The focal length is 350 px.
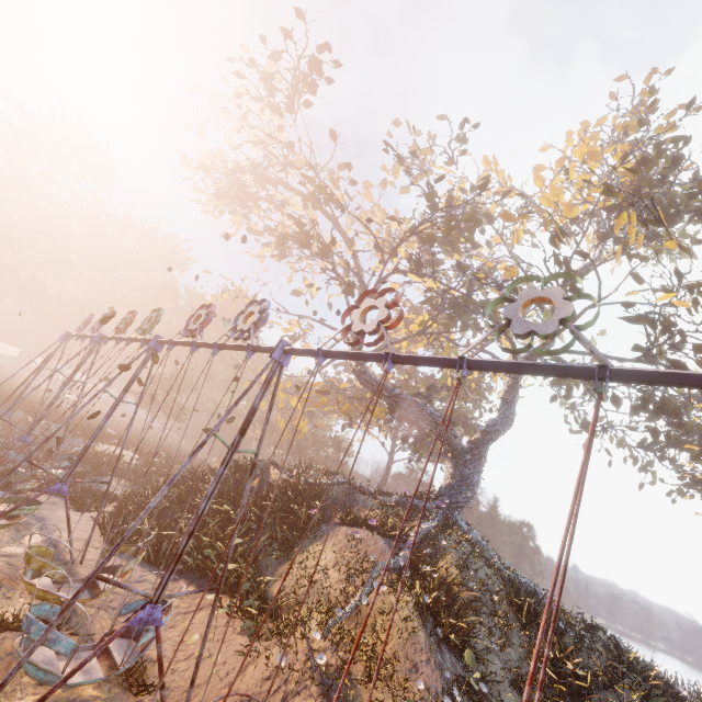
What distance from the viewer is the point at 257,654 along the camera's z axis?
796 cm

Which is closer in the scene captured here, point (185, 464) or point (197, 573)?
point (185, 464)

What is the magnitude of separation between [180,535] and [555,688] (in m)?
12.6

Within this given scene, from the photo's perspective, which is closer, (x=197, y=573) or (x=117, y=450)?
(x=197, y=573)

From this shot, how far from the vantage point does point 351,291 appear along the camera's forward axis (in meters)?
19.7

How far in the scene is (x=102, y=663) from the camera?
248 inches

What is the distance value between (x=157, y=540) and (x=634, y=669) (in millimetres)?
15938

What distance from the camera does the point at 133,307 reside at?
64.6 m

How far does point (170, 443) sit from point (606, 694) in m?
53.3

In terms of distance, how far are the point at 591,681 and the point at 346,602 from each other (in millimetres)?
7884

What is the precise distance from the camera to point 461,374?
4.23 m

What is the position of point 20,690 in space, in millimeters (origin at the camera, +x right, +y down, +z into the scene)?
(-5193, 5331, 5512)

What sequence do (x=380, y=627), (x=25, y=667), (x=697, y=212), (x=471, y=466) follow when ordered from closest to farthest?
(x=25, y=667) < (x=380, y=627) < (x=471, y=466) < (x=697, y=212)

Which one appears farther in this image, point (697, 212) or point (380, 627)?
point (697, 212)

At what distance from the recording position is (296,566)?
11781 mm

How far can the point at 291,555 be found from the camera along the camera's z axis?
12.2 metres

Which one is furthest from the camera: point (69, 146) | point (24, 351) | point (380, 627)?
point (24, 351)

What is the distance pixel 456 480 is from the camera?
61.2 ft

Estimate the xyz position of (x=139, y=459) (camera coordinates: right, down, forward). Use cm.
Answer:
(-1546, 791, 2570)

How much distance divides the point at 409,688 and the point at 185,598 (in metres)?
6.69

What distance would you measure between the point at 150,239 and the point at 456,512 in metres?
72.0

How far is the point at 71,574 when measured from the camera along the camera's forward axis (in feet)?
29.1

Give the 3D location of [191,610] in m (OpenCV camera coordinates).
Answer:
(-4.47, 7.26, 9.83)
